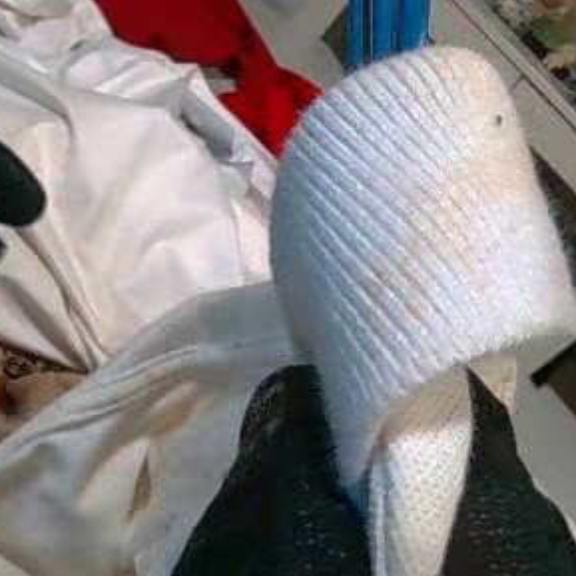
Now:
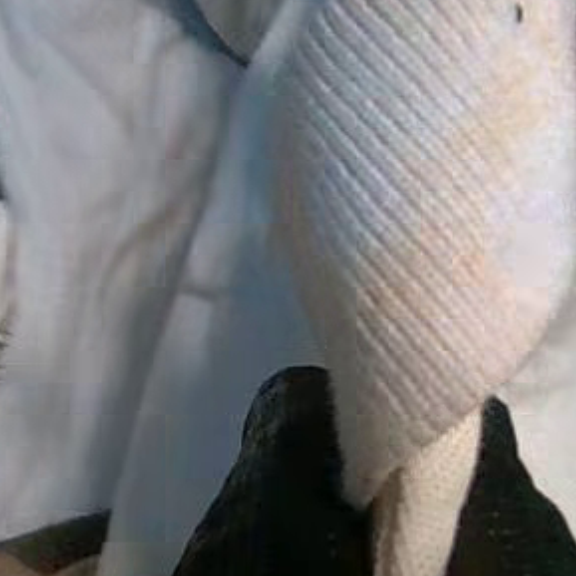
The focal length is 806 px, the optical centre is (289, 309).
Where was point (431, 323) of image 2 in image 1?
moved
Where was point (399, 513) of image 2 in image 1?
moved
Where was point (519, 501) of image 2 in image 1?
on the gripper
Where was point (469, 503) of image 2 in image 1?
on the gripper
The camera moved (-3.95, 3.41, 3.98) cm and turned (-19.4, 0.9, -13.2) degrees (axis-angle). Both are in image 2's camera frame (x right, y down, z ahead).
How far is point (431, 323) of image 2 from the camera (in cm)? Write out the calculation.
Same point in image 1: it moved, so can't triangulate
Depth by eye ≈ 5.6 cm
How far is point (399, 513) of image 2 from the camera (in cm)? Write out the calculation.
Same point in image 1: it moved, so can't triangulate
Depth by eye ≈ 6.0 cm
